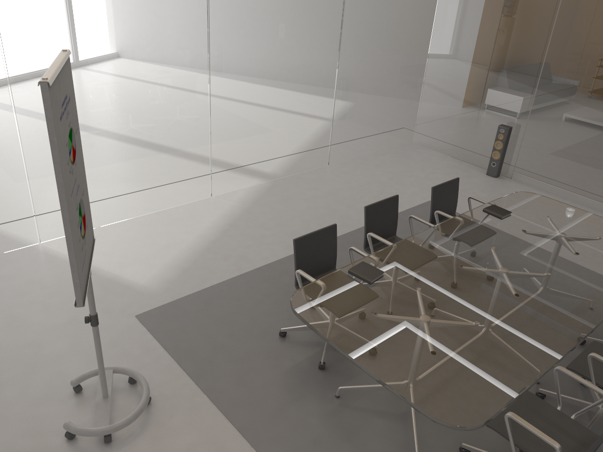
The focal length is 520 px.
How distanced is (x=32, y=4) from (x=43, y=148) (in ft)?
3.83

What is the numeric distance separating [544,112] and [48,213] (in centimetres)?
584

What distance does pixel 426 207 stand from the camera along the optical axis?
20.2 ft

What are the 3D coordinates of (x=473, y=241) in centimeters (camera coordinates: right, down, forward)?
(130, 12, 397)

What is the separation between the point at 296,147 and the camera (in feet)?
21.7

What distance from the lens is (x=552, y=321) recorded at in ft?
10.3

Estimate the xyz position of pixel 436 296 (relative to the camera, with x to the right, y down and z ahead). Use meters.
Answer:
(0.85, 0.44, 3.29)

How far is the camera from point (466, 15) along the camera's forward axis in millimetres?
7039

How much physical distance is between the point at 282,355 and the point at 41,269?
2303 millimetres

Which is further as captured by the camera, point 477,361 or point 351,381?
point 351,381

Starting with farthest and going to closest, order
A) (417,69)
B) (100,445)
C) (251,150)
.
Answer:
(417,69) → (251,150) → (100,445)

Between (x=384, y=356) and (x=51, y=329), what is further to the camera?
(x=51, y=329)

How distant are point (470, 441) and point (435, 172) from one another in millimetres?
4556

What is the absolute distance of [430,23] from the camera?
24.3ft

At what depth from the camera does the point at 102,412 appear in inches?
121

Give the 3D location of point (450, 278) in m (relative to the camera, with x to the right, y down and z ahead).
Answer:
(1.00, 0.35, 3.49)

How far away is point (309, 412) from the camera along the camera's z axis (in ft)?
10.9

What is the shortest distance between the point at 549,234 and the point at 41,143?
4324 mm

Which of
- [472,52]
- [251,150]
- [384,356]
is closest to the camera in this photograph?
[384,356]

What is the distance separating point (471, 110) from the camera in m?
7.35

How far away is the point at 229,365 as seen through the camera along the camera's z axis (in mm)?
3643

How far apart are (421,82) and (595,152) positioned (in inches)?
104

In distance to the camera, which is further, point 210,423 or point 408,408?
point 408,408
